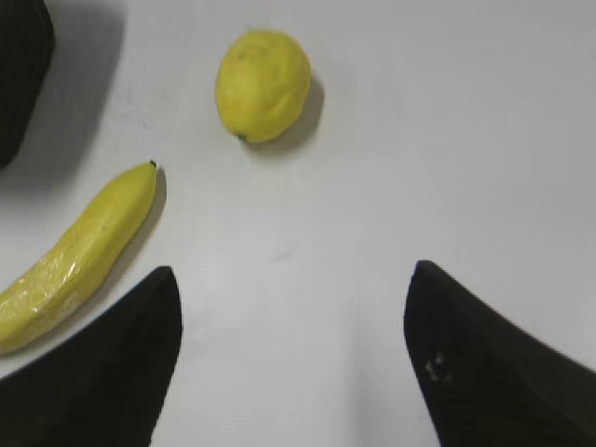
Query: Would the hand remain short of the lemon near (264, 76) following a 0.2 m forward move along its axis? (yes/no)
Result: No.
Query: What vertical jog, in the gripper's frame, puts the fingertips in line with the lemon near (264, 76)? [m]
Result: Offset is 0.033 m up.
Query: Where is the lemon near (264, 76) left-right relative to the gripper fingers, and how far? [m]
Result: Something like 0.015 m to the left.
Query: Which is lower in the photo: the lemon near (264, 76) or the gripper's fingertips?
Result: The gripper's fingertips are lower in the photo.
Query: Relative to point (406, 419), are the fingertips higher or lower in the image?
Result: In the image, the fingertips appear higher than point (406, 419).
